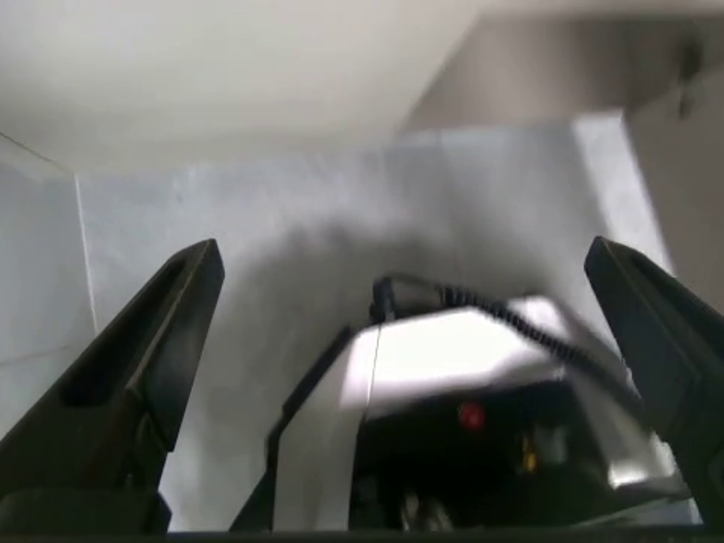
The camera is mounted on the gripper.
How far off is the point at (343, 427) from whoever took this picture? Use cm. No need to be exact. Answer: 51
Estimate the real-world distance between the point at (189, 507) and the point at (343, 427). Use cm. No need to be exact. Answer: 37
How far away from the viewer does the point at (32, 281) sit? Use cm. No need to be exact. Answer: 56
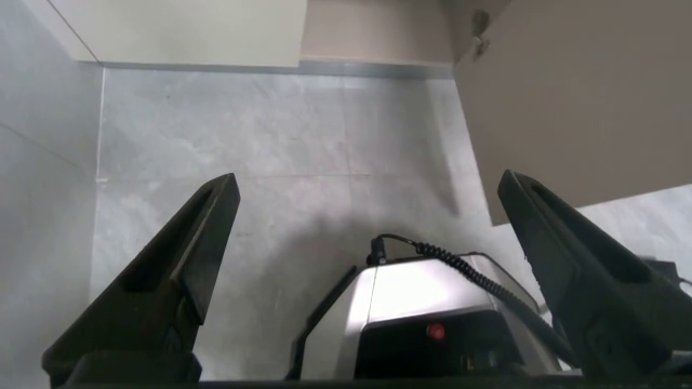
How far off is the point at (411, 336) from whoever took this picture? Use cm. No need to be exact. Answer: 56
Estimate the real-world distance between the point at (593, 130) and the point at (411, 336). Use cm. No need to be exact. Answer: 44
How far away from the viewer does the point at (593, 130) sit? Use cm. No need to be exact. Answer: 55
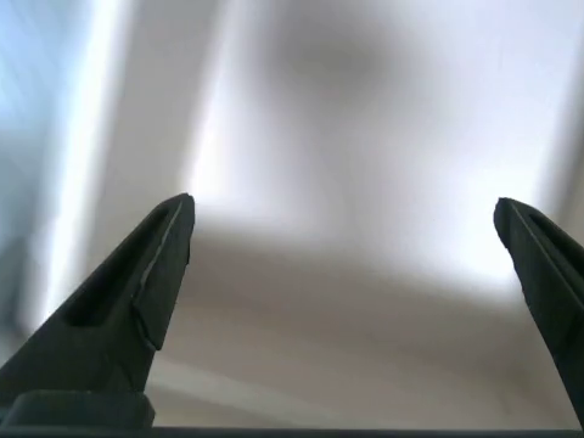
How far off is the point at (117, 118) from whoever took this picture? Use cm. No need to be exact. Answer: 25
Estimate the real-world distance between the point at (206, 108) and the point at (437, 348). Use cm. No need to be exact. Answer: 30
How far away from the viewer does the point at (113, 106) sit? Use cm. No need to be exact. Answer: 24
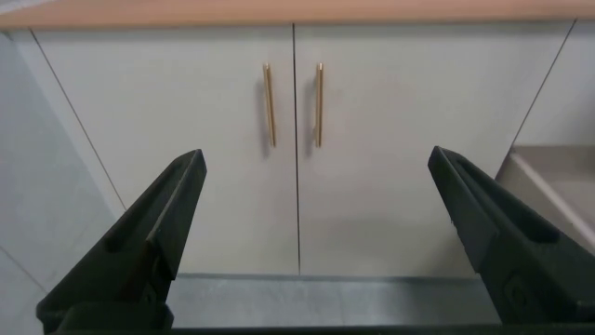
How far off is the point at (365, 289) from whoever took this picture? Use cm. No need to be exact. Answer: 93
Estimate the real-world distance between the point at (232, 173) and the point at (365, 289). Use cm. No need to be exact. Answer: 58
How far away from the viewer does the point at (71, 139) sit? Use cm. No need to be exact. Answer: 59
